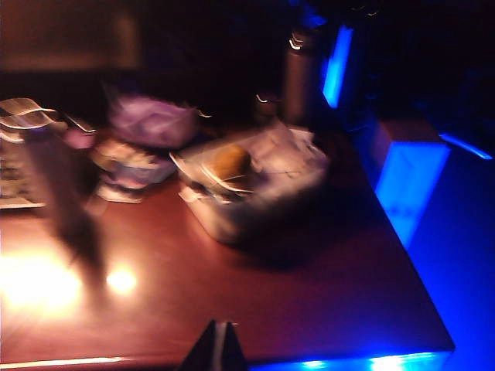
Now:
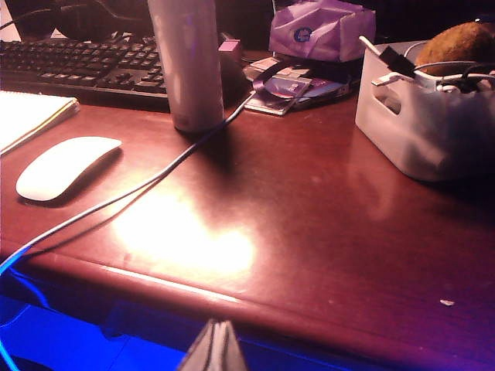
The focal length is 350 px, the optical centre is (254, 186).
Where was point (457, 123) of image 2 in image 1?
[238, 216]
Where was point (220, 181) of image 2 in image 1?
[99, 274]
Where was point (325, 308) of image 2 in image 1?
[174, 347]
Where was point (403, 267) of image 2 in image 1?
[215, 310]
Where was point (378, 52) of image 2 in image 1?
[190, 175]
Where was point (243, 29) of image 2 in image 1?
[94, 112]
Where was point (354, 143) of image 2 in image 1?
[190, 221]
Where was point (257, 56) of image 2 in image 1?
[111, 137]
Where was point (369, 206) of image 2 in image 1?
[198, 272]
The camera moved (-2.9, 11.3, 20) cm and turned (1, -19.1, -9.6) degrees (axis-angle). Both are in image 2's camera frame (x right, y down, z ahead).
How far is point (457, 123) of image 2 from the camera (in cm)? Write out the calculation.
Same point in image 1: (238, 216)
Lens distortion: small
Without the rotation = (238, 216) rotated by (-1, 19.1, 9.6) degrees = (351, 230)
Shift in y = 230 - 123 = 107 px
Pixels from centre = 230 - 186 = 44 px
Depth = (focal length * move down - pixels from centre * move ahead) / shift = (350 * 11.3 - 44 * 20) / 107 = (3955 - 880) / 107 = 3075 / 107 = 28.7 cm
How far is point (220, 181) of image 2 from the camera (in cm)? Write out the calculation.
Same point in image 1: (99, 274)
Lens distortion: small
Without the rotation = (99, 274) rotated by (-1, 19.1, 9.6) degrees = (212, 257)
Shift in y = 257 - 181 = 76 px
Pixels from centre = 257 - 186 = 71 px
Depth = (focal length * move down - pixels from centre * move ahead) / shift = (350 * 11.3 - 71 * 20) / 76 = (3955 - 1420) / 76 = 2535 / 76 = 33.4 cm
